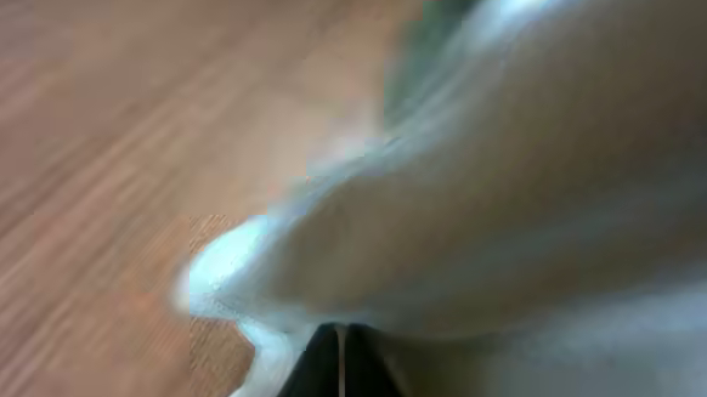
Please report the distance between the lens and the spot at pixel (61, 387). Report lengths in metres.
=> 0.142
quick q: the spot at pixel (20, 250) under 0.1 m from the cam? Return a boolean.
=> false
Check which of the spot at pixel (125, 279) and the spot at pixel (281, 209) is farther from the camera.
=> spot at pixel (281, 209)
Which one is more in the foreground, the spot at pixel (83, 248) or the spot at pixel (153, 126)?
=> spot at pixel (83, 248)
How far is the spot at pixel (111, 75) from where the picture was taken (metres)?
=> 0.239
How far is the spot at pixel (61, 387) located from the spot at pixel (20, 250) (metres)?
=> 0.065
